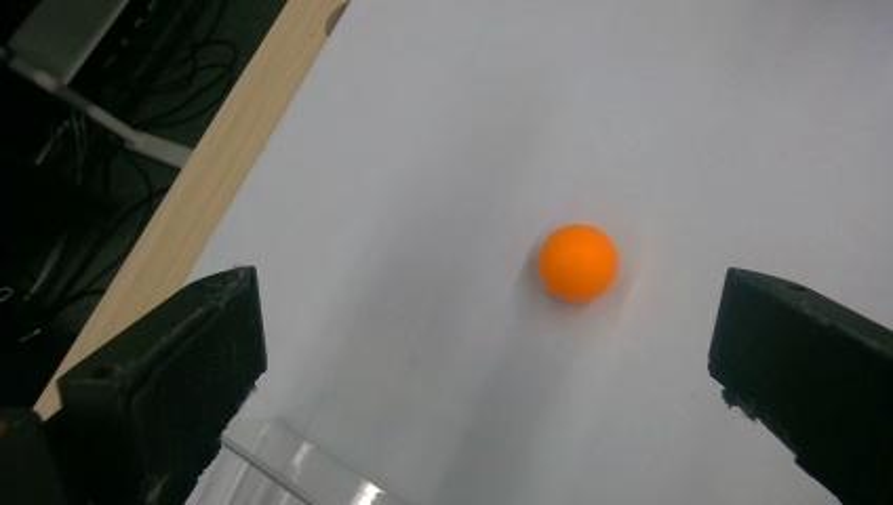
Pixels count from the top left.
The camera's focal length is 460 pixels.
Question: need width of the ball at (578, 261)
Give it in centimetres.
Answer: 4.1 cm

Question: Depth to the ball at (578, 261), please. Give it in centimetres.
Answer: 22.5 cm

